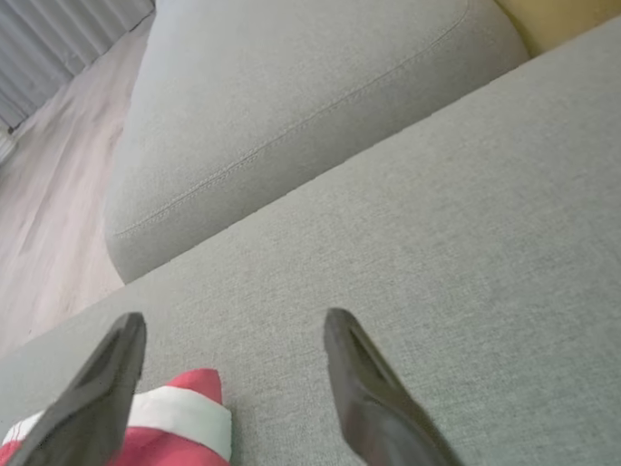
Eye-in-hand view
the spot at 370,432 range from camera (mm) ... 79
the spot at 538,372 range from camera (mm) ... 191
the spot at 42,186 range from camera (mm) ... 2084
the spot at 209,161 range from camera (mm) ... 551
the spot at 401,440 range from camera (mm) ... 73
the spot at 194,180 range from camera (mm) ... 553
